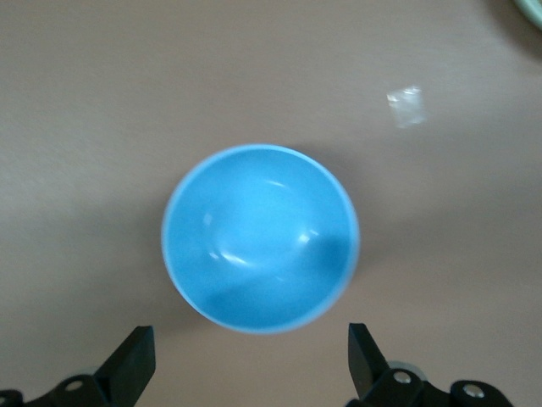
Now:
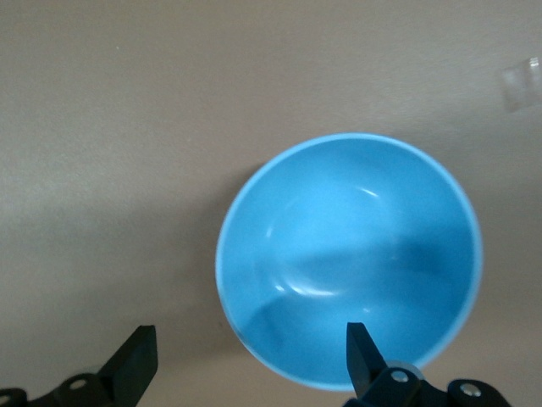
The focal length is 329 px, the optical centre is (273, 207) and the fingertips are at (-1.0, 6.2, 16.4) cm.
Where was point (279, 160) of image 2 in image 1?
[209, 163]
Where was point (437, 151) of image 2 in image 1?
[343, 155]
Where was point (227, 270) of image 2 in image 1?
[174, 251]
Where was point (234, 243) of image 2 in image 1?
[178, 227]
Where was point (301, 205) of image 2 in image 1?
[232, 198]
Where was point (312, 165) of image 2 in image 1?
[237, 168]
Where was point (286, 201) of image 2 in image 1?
[220, 195]
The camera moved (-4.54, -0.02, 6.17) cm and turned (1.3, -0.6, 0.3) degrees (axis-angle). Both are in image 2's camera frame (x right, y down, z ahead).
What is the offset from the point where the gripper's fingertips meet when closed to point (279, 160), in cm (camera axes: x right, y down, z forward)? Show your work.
In image 1: (209, 163)
Lens distortion: small
With the camera's turn undone = (209, 163) rotated by (-1.3, 0.6, -0.3) degrees = (213, 171)
Shift in x = 213 - 279 = -66 px
Pixels from centre = 213 - 273 = -60 px
Depth = (focal length * move right - pixels from centre * move ahead) / shift = (329 * (-4.54) - (-60) * 6.17) / (-66) = (-1493.66 - (-370.2)) / (-66) = -1123.46 / (-66) = 17.0 cm
Right of the camera = (x - centre x) * depth / focal length = (279 - 273) * 17.0 / 329 = 0.3 cm
Down from the camera = (y - centre y) * depth / focal length = (160 - 207) * 17.0 / 329 = -2.4 cm
From the fingertips = (right, down, depth) - fingertips = (0.3, -2.4, 17.0) - (-1.0, 6.2, 16.4) = (1.3, -8.6, 0.6) cm
Between the fingers? no
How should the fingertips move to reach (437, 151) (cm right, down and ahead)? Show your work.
In image 1: (343, 155)
Lens distortion: small
With the camera's turn undone = (343, 155) rotated by (-1.3, 0.6, -0.3) degrees = (346, 162)
Shift in x = 346 - 437 = -91 px
Pixels from centre = 346 - 273 = 73 px
Depth = (focal length * move right - pixels from centre * move ahead) / shift = (329 * (-4.54) - 73 * 6.17) / (-91) = (-1493.66 - 450.41) / (-91) = -1944.07 / (-91) = 21.4 cm
Right of the camera = (x - centre x) * depth / focal length = (437 - 273) * 21.4 / 329 = 10.7 cm
Down from the camera = (y - centre y) * depth / focal length = (151 - 207) * 21.4 / 329 = -3.6 cm
From the fingertips = (right, down, depth) - fingertips = (10.7, -3.6, 21.4) - (-1.0, 6.2, 16.4) = (11.7, -9.8, 5.0) cm
Between the fingers? no
